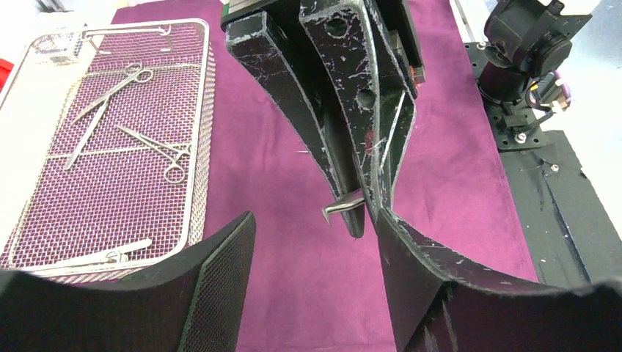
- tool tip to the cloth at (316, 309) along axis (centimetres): 2.4
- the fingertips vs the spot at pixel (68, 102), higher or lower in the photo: lower
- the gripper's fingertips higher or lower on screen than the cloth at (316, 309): higher
